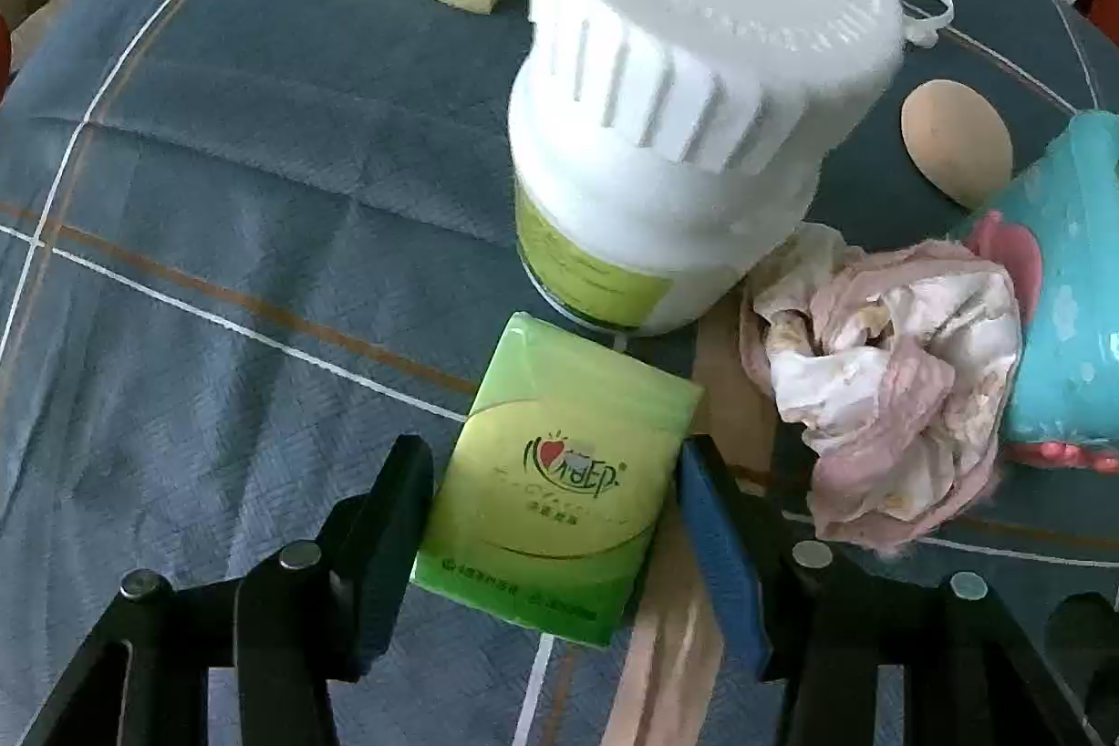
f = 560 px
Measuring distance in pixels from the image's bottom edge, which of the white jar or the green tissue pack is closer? the green tissue pack
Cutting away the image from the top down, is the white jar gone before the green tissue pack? yes
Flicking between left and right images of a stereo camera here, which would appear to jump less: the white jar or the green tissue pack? the green tissue pack
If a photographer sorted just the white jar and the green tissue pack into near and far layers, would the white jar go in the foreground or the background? the foreground
